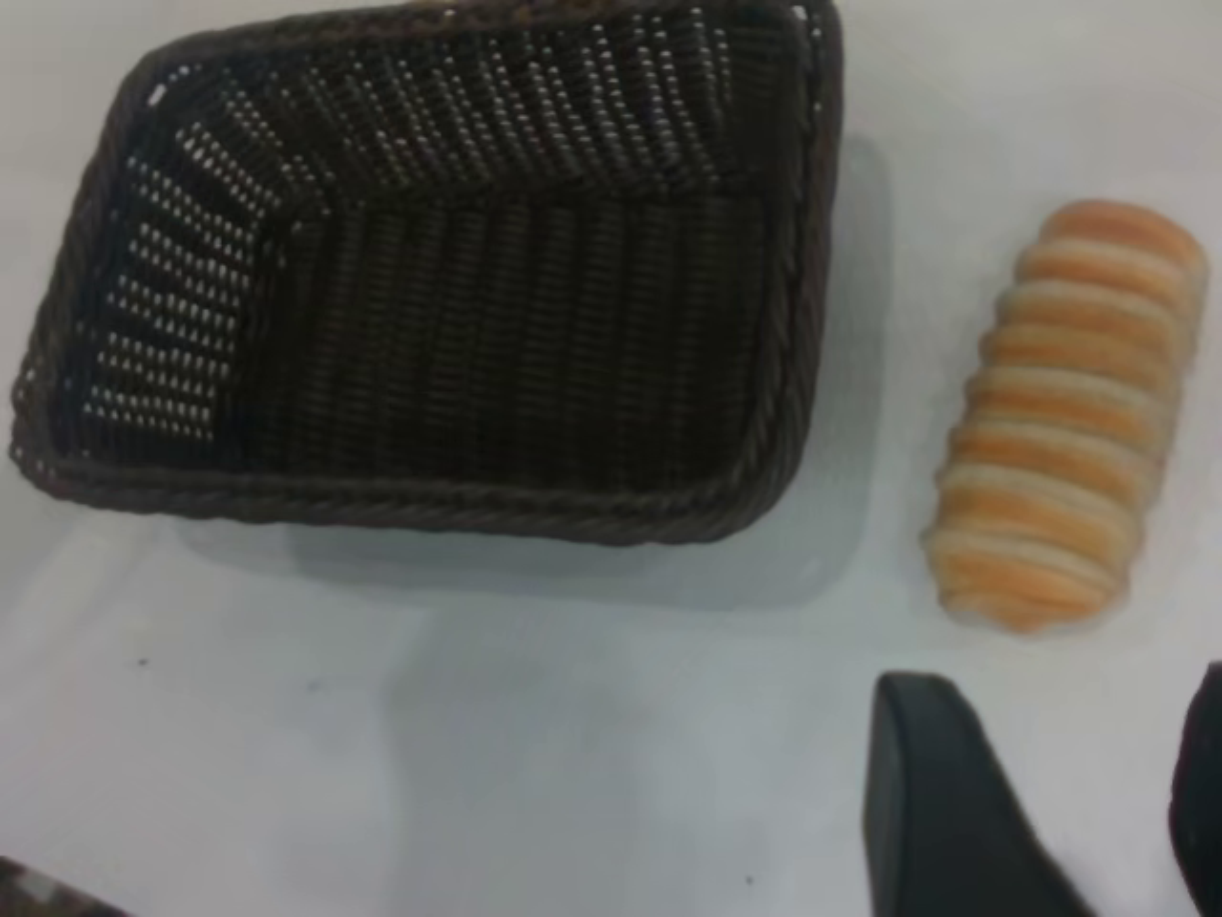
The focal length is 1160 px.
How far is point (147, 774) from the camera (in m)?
0.471
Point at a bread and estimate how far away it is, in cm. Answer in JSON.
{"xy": [1051, 478], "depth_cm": 35.1}
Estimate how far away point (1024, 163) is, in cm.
44.0
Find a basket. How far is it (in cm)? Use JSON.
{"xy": [468, 266], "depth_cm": 49.8}
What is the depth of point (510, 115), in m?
0.449
